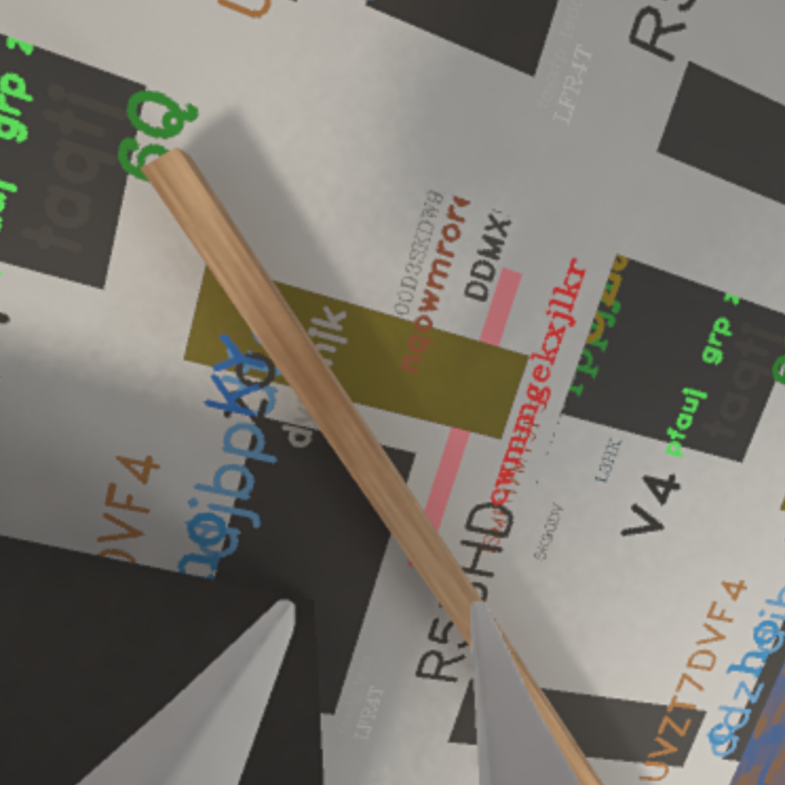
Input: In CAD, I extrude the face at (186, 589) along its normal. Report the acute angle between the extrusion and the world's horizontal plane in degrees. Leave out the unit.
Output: 0
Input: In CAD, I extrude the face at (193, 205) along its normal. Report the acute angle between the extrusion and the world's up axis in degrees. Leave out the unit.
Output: 0
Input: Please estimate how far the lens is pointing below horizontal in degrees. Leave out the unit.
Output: 74
